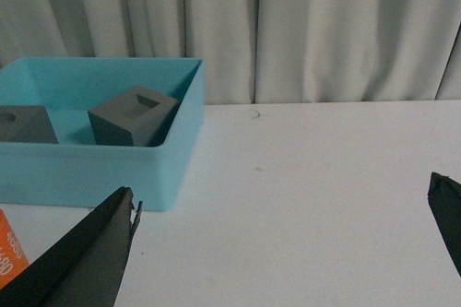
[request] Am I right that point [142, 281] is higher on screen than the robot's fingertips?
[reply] No.
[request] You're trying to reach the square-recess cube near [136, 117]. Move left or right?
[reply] Left!
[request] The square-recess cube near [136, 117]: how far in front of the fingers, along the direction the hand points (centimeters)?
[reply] Around 32.8 centimeters to go.
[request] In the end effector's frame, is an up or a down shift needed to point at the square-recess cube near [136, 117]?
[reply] The gripper should go down.
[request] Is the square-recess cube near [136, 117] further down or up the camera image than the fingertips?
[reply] In the camera image, the square-recess cube near [136, 117] appears further up.
